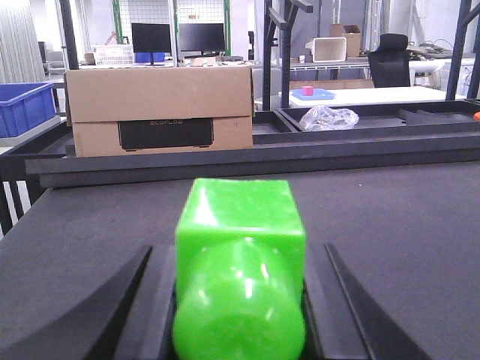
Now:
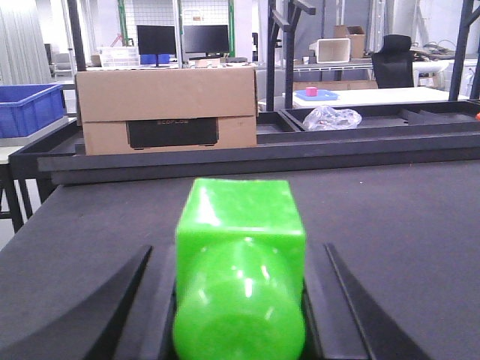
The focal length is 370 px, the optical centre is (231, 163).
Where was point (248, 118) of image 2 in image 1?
[244, 119]
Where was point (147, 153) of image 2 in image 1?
[140, 155]
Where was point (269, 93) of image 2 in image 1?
[265, 92]
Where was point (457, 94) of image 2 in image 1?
[454, 94]
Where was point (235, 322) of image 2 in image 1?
moved
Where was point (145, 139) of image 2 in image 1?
[137, 140]
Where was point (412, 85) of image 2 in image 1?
[408, 84]
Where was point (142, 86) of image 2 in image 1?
[134, 85]
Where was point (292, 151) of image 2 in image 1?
[289, 153]
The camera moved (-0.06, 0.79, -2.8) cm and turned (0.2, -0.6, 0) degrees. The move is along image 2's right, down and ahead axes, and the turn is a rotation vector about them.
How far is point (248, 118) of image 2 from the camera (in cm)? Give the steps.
In image 1: (244, 119)
Lens distortion: small
With the camera's turn undone = (244, 119) rotated by (-0.2, 0.6, 0) degrees = (248, 120)
Disparity in y = 120 − 118 = 2 px, too small to triangulate
Depth ≈ 100.5 cm
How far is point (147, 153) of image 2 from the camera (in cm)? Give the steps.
In image 1: (140, 155)
Lens distortion: small
With the camera's turn undone = (140, 155) rotated by (-0.2, 0.6, 0) degrees = (144, 156)
Disparity in x = 144 − 147 = -3 px, too small to triangulate
Depth ≈ 97.1 cm
